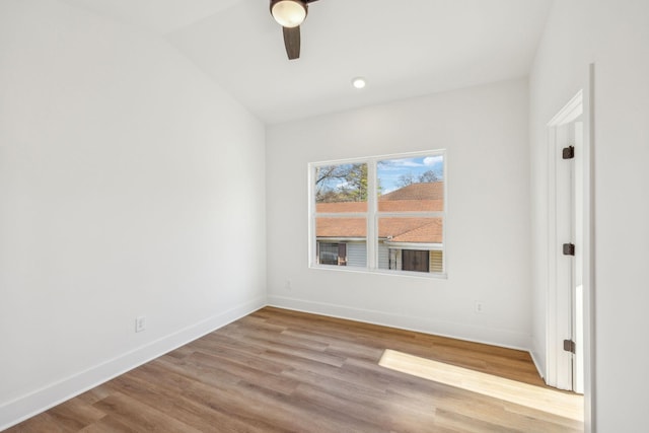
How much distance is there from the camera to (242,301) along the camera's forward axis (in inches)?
148

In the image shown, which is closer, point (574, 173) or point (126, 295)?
point (574, 173)

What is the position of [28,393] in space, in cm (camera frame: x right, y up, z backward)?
(-196, -117, -193)

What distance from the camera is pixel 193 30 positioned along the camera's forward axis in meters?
2.71

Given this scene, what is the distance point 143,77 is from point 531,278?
402 cm

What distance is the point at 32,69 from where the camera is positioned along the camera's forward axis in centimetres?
197

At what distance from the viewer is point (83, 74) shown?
7.32 feet

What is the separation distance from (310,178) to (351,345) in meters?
2.11

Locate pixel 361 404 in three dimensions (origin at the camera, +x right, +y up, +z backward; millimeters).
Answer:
(255, -1294, -2008)

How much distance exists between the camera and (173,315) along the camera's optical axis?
2.91 metres

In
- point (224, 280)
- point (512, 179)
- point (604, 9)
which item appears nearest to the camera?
point (604, 9)

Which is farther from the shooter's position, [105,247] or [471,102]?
[471,102]

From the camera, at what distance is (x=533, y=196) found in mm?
2617

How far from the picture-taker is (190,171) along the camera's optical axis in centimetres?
310

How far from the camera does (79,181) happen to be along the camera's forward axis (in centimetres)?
221

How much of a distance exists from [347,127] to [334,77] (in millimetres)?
659

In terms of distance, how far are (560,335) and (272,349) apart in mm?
2375

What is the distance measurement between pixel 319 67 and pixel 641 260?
2.83 meters

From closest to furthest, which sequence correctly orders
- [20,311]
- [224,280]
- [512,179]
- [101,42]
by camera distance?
[20,311]
[101,42]
[512,179]
[224,280]

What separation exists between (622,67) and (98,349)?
3.58m

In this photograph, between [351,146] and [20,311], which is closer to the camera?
[20,311]

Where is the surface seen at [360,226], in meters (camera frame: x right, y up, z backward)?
(0.45, -0.13, -3.68)

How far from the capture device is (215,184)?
341 cm
